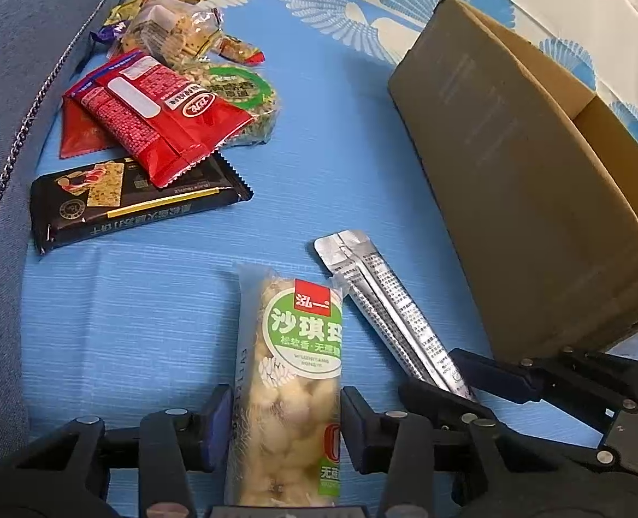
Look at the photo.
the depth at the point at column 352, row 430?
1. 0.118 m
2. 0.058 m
1.
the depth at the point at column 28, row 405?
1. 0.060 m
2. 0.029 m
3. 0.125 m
3.
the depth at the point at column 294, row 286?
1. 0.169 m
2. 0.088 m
1.
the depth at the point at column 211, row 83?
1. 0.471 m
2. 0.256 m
2.
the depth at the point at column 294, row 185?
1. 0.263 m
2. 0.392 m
1.
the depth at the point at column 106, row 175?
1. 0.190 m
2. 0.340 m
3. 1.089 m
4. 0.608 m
1.
